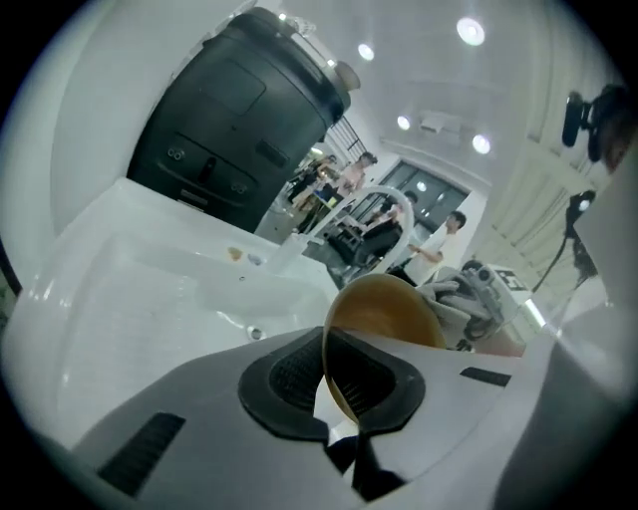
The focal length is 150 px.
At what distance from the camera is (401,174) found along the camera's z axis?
5099mm

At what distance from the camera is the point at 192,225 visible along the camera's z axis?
27.3 cm

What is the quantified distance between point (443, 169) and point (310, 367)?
5.96m

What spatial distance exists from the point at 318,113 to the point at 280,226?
1.76m

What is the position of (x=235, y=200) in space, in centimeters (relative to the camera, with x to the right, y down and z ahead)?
(-31.4, -19.0, 48.4)

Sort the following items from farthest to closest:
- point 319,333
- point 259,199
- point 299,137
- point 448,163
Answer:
point 448,163
point 259,199
point 299,137
point 319,333

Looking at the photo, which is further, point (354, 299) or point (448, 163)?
point (448, 163)

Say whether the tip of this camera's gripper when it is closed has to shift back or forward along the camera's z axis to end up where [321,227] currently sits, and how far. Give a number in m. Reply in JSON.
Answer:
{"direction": "forward", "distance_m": 0.287}

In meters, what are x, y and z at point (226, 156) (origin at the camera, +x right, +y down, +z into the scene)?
(-0.297, -0.298, 0.373)

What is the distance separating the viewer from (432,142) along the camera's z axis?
334.0 centimetres

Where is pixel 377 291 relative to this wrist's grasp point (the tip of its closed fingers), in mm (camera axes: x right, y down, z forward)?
(42, -18, 24)

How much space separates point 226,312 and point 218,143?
484 mm

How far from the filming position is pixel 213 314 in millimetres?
317

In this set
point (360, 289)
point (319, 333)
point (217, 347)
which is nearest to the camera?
point (319, 333)

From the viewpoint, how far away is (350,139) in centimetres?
497.1

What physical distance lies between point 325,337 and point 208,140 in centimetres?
55.7

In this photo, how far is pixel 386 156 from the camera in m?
5.28

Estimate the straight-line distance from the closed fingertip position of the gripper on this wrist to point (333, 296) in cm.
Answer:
45.9

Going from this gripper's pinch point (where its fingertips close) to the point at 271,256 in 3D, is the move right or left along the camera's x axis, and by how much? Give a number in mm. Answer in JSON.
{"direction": "left", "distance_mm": 154}

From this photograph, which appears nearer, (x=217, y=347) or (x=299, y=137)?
(x=217, y=347)

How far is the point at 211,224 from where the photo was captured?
1.035 feet

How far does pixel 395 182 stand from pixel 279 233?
17.600ft

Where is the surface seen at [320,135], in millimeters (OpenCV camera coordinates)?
(-11, -450, 493)

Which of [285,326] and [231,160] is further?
[285,326]

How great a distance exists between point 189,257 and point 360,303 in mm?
330

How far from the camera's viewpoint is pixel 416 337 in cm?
12.7

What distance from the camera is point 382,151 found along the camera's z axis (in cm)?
538.0
